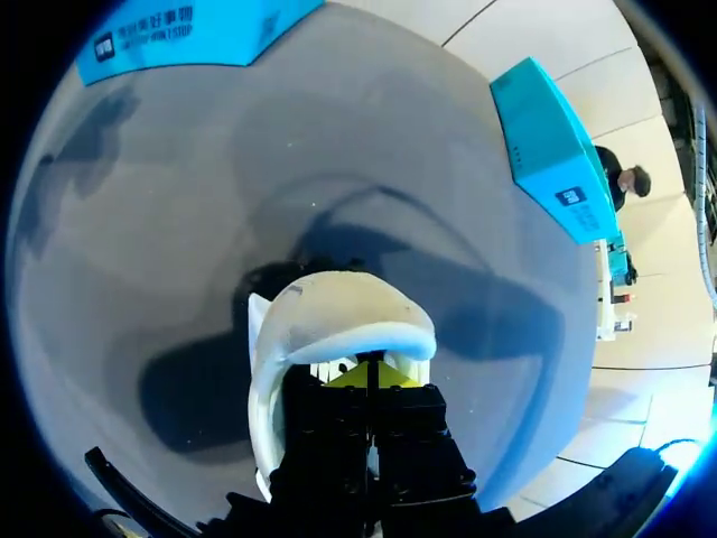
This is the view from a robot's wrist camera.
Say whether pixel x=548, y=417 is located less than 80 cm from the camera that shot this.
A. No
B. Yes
B
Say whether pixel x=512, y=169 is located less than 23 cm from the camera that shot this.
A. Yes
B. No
B
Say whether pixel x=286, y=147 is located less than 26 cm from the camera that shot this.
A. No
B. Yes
B
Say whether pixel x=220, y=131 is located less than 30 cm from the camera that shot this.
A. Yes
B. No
A
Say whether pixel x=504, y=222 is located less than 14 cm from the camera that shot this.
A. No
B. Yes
A
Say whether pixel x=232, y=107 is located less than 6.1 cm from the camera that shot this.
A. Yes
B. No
B
